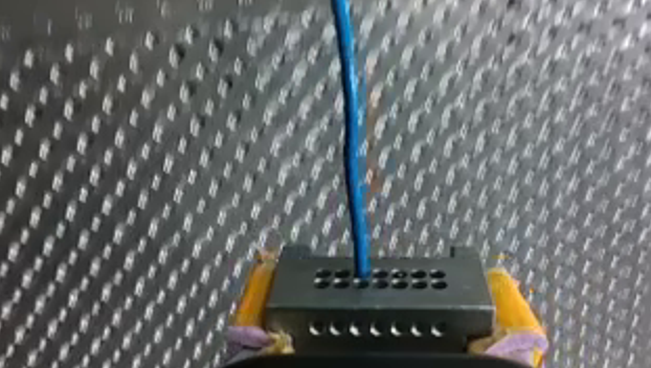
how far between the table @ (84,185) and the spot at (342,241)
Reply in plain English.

151 millimetres or so.

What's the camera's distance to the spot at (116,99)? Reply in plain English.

About 341 millimetres.

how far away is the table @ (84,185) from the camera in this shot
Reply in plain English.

Roughly 362 millimetres from the viewpoint.

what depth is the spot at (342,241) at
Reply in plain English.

395 millimetres.

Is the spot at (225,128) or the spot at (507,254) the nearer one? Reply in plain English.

the spot at (225,128)

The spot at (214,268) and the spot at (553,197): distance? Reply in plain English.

219 millimetres or so.

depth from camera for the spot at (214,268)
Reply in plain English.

Looks like 396 millimetres.

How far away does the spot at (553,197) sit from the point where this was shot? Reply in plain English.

Roughly 394 millimetres from the viewpoint.

